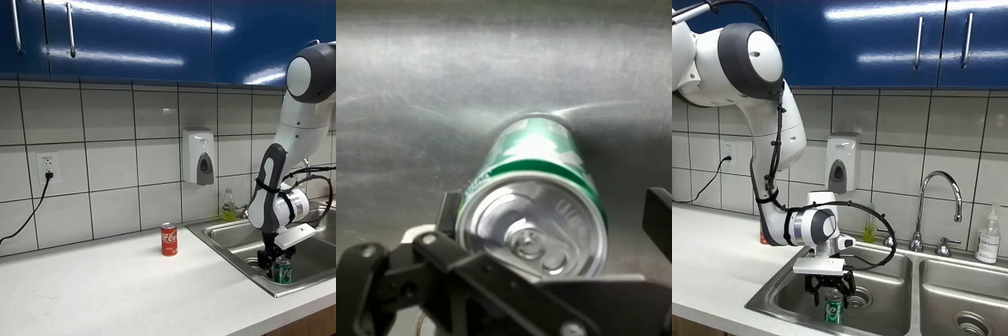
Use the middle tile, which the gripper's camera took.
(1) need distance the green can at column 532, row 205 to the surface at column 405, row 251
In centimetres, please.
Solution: Best guess: 4.7 cm.
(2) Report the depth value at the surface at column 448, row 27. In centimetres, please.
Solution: Approximately 19.6 cm.
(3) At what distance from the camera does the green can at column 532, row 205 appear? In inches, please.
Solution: Estimated at 4.9 in.
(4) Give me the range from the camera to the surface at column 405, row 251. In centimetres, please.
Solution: Looks like 11.6 cm.
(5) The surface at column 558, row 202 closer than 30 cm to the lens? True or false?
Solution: true
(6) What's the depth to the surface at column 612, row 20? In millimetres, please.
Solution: 187 mm or so.
